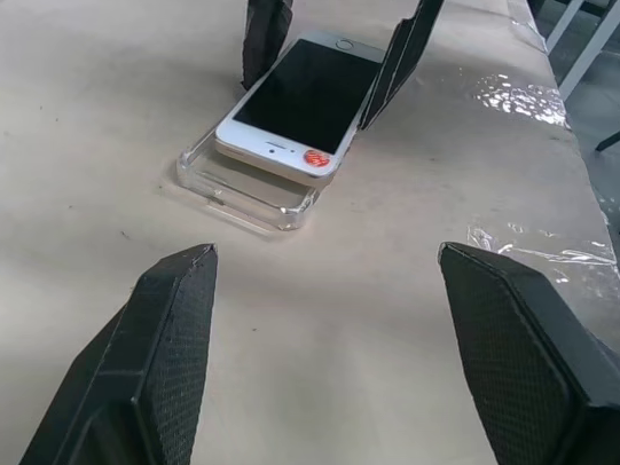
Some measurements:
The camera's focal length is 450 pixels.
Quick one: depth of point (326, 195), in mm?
196 mm

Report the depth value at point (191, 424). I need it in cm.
7.9 cm

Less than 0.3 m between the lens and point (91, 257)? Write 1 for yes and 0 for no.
1

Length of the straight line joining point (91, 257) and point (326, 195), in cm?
9.7 cm

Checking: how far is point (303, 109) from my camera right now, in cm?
21.2 cm

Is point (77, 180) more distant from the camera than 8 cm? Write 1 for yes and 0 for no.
1

